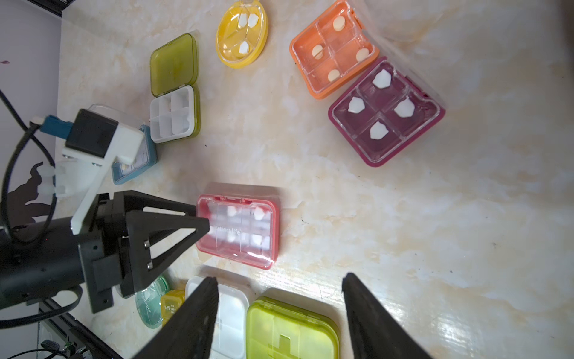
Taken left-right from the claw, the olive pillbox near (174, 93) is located 160 mm to the left.
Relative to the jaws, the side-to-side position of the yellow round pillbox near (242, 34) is 51 mm to the left.
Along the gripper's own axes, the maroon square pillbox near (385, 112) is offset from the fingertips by 90 mm to the right, 55 mm up and 119 mm forward.
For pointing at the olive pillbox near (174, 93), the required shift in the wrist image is up.
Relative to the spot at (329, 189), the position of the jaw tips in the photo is lower.
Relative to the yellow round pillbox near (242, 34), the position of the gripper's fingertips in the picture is lower.
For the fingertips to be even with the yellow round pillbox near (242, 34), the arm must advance 235 mm.
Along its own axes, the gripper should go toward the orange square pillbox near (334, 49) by 51 mm to the right and 103 mm up.
